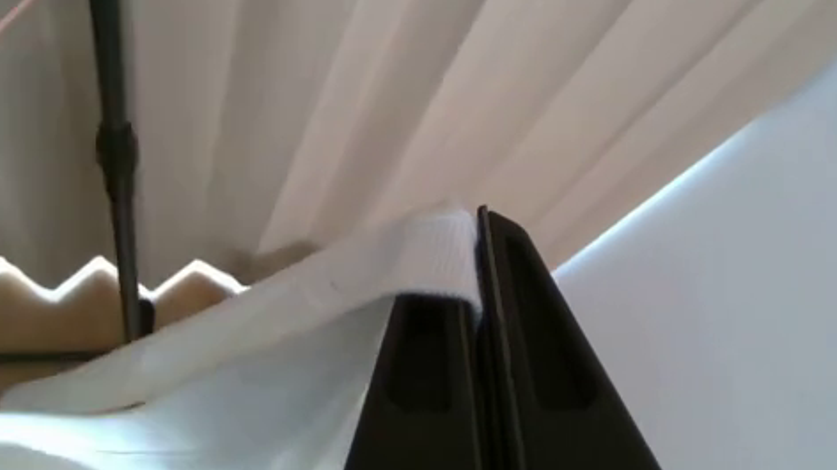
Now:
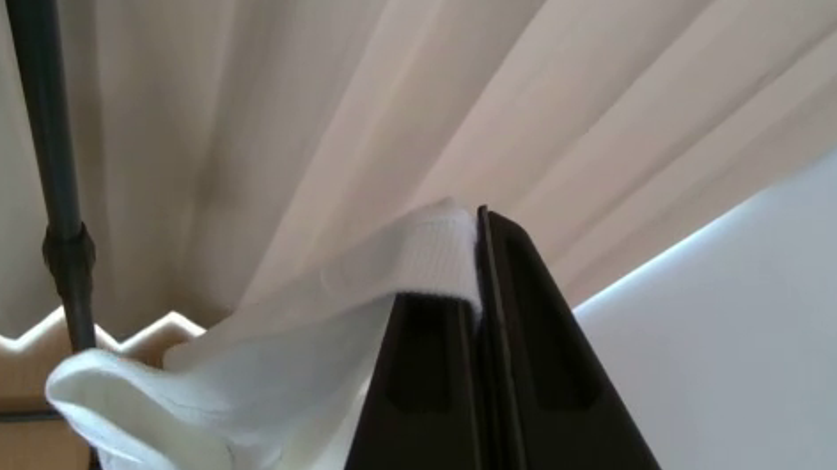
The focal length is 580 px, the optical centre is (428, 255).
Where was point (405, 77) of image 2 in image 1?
[406, 10]
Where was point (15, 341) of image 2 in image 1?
[52, 292]
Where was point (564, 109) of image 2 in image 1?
[556, 39]
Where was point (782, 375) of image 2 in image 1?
[774, 296]
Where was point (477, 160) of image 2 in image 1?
[477, 94]
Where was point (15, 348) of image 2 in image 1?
[53, 298]
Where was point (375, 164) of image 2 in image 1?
[381, 101]
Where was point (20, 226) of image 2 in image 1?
[57, 172]
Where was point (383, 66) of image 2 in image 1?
[386, 0]
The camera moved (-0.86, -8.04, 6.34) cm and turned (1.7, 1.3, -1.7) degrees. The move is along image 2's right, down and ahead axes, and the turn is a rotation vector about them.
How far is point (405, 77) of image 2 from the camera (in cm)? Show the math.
Match in image 1: (406, 10)
Lens distortion: small
Without the rotation = (406, 10) rotated by (-1.7, -1.3, 1.7) degrees = (400, 29)
Disparity in y = 29 - 77 = -48 px
Pixels from centre = 29 - 255 = -226 px
Depth = (focal length * move down - pixels from centre * move ahead) / disparity = (580 * (-8.04) - (-226) * 6.34) / (-48) = (-4663.2 - (-1432.84)) / (-48) = -3230.36 / (-48) = 67.3 cm
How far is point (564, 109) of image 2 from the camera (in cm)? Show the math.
Match in image 1: (556, 39)
Lens distortion: small
Without the rotation = (556, 39) rotated by (-1.7, -1.3, 1.7) degrees = (547, 63)
Disparity in y = 63 - 109 = -46 px
Pixels from centre = 63 - 255 = -192 px
Depth = (focal length * move down - pixels from centre * move ahead) / disparity = (580 * (-8.04) - (-192) * 6.34) / (-46) = (-4663.2 - (-1217.28)) / (-46) = -3445.92 / (-46) = 74.9 cm
